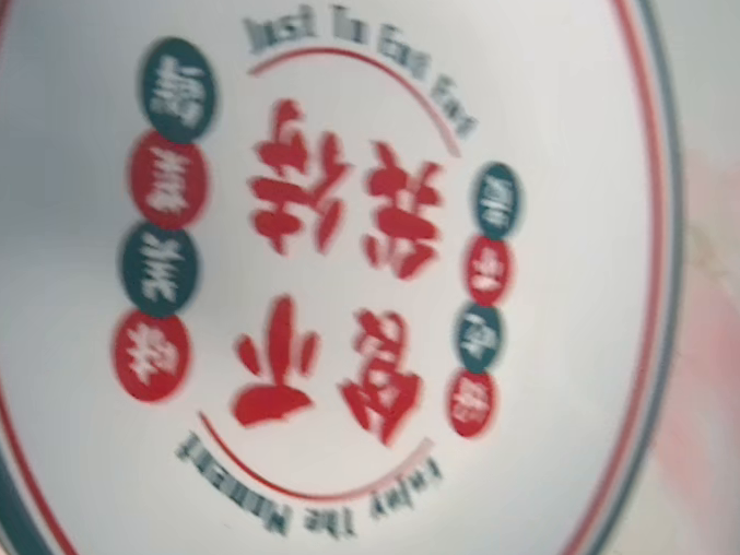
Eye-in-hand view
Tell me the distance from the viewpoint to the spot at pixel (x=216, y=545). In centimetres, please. Its depth is about 15.0 cm.
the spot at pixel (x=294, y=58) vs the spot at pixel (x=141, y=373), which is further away The farther one is the spot at pixel (x=294, y=58).
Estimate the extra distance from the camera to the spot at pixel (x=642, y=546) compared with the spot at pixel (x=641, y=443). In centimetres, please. Roughly 8.0 cm farther from the camera.
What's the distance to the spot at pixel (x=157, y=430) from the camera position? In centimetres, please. The spot at pixel (x=157, y=430) sits about 14.5 cm away.
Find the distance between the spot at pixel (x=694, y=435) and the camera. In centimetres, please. It's 33.1 cm away.
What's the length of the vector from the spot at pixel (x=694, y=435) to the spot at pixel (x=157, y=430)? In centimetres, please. About 25.5 cm.
